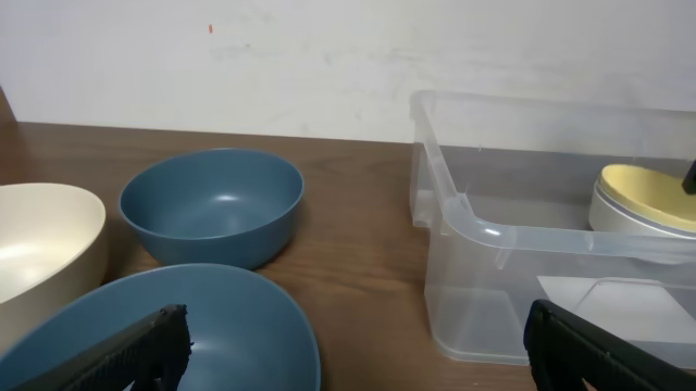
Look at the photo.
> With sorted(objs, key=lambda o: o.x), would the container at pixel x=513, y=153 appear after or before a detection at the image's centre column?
after
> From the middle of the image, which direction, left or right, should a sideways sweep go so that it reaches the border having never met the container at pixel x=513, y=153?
left
